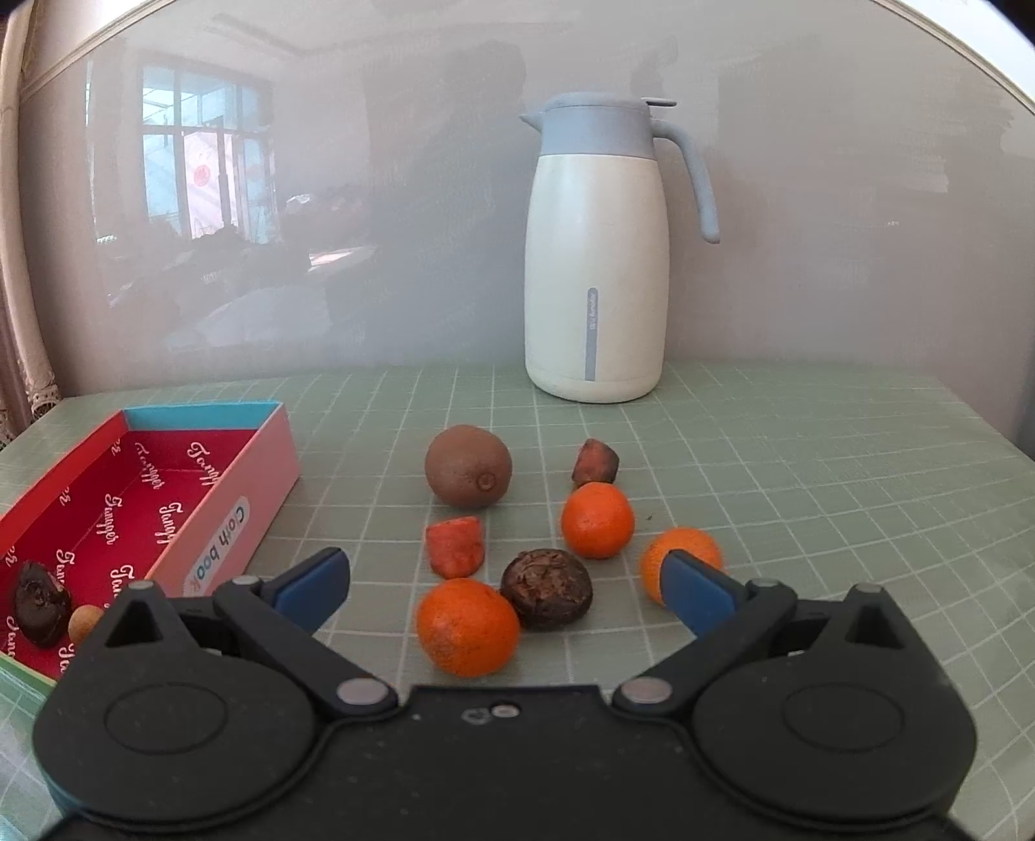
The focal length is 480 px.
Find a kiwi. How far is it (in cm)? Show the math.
Location: (469, 465)
Edge pixels: (426, 453), (509, 481)
Apparent size = sqrt((509 - 426)^2 + (481 - 453)^2) = 88 px
Real size: about 5.1 cm
Depth = focal length * real size / apparent size = 480 * 5.1 / 88 = 27.8 cm
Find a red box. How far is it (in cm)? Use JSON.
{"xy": [167, 495], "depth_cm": 28.9}
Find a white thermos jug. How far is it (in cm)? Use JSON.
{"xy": [598, 223], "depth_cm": 33.6}
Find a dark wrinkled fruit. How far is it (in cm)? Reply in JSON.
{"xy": [548, 585], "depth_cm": 20.1}
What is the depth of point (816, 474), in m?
0.299
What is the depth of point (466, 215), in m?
0.442
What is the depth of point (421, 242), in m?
0.456
